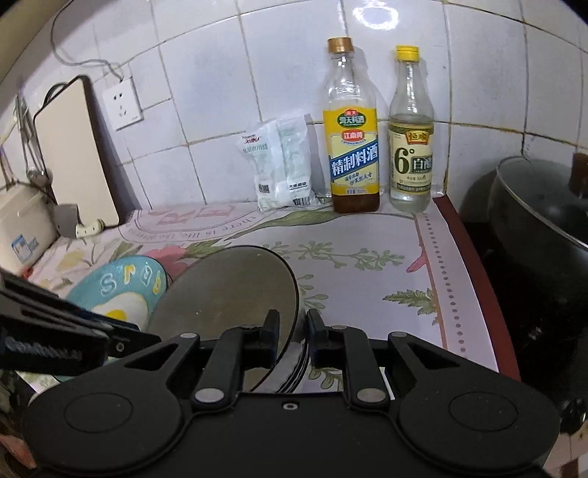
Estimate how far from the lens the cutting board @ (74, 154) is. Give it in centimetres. About 45.4 cm from the camera.
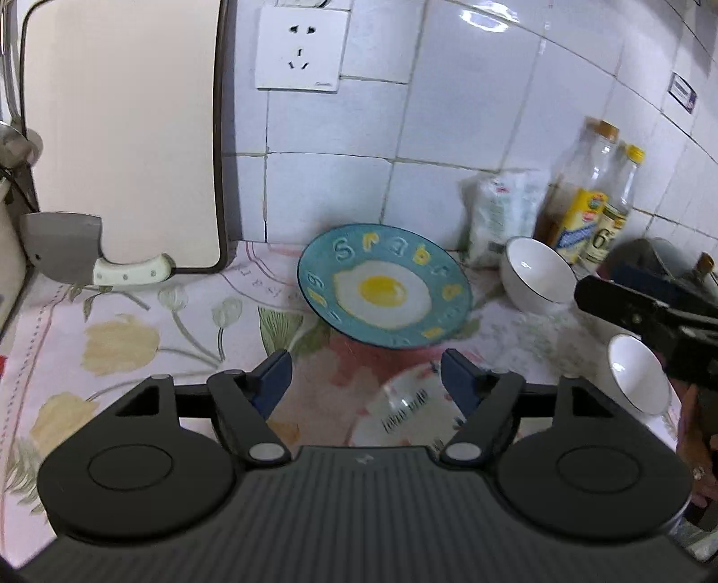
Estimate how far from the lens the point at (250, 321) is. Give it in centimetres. About 34.7 cm from the camera.
